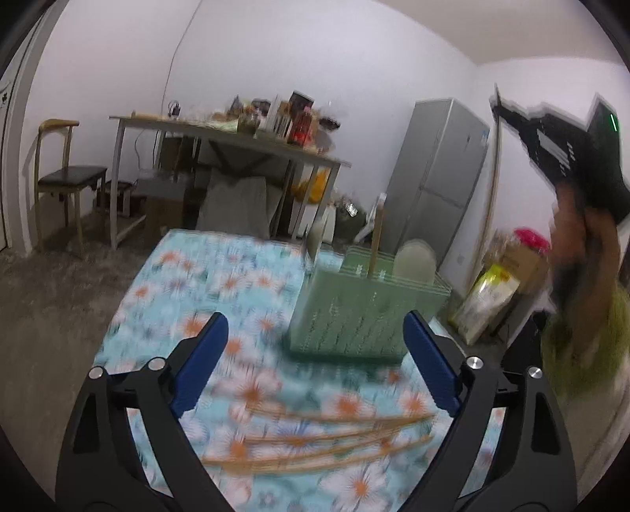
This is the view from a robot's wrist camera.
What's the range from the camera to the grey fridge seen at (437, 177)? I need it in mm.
roughly 1823 millimeters

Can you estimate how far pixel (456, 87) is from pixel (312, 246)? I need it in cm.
roughly 306 centimeters

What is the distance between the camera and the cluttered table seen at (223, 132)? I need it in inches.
roughly 35 inches

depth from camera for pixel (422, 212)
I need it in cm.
roughly 196 centimeters

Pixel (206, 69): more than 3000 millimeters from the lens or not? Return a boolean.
false

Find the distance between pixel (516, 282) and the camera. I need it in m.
roughly 1.14 meters

